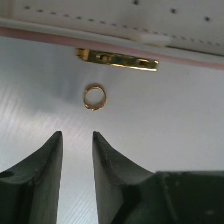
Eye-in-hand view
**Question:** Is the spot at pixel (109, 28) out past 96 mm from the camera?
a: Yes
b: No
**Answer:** b

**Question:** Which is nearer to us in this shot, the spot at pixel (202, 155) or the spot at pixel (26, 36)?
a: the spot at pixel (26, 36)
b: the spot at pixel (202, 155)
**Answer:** a

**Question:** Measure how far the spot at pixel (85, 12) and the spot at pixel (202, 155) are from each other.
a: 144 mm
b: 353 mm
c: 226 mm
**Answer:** c

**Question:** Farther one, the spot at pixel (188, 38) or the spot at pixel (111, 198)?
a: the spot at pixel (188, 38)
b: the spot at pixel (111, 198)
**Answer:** a

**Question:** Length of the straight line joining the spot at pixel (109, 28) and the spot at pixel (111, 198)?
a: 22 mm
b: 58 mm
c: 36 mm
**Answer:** b

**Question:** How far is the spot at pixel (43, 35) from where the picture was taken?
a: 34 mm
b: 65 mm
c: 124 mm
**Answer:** b

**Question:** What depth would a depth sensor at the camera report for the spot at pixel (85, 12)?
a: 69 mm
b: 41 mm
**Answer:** a

